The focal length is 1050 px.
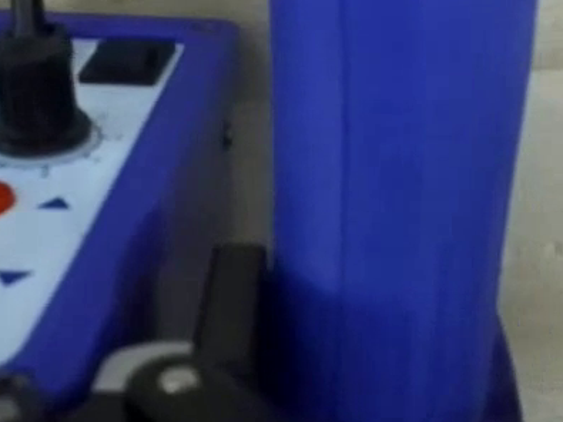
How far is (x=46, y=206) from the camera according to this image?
6.46 inches

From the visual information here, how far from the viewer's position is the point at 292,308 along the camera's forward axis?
0.152m

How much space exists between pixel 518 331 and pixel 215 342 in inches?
6.28

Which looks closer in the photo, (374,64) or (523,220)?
(374,64)

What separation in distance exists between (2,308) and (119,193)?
0.032 metres

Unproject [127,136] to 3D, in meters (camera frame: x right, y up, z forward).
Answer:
(-0.027, 0.013, 0.183)

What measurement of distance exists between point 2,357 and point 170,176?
0.049 metres

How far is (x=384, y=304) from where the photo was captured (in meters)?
0.146

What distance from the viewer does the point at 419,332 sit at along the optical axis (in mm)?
148

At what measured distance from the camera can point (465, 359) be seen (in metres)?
0.153

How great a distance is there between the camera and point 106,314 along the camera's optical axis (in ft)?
0.471

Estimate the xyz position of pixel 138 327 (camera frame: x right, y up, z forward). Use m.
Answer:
(-0.021, -0.017, 0.158)

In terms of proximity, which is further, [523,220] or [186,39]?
[523,220]

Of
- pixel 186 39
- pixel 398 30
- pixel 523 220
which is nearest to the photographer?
pixel 398 30

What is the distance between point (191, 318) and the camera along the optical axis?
0.196m

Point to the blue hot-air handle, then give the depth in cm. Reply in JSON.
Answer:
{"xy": [406, 80], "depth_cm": 13.3}

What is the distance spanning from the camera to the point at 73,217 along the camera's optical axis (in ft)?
0.531

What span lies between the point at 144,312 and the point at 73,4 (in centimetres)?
10.6
